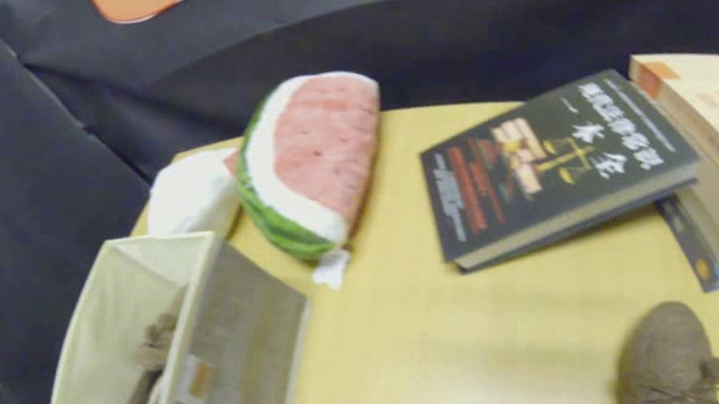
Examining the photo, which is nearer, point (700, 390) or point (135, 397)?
point (700, 390)

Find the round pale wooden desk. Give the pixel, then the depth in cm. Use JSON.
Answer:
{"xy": [434, 381], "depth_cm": 32.0}

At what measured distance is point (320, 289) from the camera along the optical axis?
1.462ft

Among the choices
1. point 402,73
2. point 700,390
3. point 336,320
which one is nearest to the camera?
point 700,390

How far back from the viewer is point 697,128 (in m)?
0.29

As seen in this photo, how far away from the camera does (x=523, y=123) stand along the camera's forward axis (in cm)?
40.4

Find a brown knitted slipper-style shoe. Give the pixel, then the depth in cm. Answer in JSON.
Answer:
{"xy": [666, 394], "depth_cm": 18.1}

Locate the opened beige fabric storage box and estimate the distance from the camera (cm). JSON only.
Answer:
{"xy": [179, 357], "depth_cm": 25.4}

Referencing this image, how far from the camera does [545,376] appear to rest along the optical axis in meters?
0.28

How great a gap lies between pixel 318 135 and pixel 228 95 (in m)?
0.44

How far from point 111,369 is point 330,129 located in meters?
0.41

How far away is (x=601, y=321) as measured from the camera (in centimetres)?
30.1

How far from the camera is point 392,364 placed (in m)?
0.35

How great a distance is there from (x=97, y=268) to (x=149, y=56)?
57.3 centimetres

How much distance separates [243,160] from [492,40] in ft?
1.45

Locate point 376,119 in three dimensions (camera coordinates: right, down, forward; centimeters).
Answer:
(2.1, -13.7, 55.7)

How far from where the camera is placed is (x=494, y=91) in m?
0.65

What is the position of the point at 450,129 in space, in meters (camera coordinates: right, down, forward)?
(0.129, -0.127, 0.563)

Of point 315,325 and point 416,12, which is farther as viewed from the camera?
point 416,12

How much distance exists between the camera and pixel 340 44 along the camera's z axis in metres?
0.64
